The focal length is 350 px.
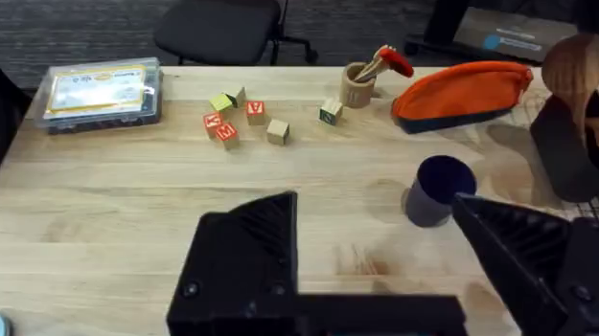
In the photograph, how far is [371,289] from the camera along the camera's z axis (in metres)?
0.483

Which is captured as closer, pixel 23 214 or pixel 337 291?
pixel 337 291

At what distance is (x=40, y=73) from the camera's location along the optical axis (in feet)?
6.110

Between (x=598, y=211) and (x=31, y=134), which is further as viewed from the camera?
(x=31, y=134)

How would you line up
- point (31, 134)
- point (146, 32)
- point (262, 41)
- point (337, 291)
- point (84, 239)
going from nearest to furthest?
1. point (337, 291)
2. point (84, 239)
3. point (31, 134)
4. point (262, 41)
5. point (146, 32)

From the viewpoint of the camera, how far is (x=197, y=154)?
23.37 inches

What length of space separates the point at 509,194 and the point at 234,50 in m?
1.082

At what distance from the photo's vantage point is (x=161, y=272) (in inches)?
19.47

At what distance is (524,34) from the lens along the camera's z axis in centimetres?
180.4

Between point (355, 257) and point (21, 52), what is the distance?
90.90 inches

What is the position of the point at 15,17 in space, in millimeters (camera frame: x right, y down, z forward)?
(-1704, -904, 2099)

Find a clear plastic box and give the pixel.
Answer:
[101, 93]

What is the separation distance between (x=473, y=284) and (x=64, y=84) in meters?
0.746

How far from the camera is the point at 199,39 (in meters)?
1.357

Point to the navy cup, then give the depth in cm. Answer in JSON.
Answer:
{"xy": [438, 190], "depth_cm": 51.4}

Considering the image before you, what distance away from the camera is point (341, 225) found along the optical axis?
0.530m

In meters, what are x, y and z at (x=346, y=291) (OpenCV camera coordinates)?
(0.065, 0.171, 0.482)

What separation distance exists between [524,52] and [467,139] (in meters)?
1.624

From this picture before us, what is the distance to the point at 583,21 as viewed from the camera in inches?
81.42
